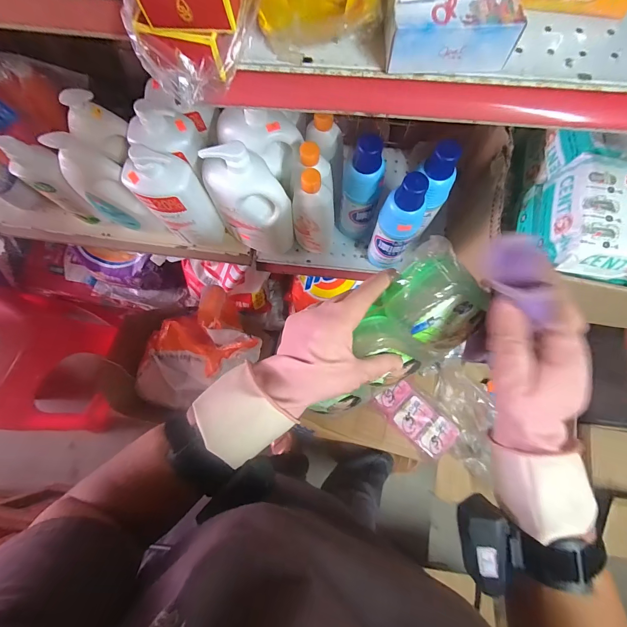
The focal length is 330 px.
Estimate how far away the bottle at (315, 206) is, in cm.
58.4
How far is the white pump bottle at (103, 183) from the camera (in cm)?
59.2
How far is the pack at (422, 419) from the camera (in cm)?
86.0
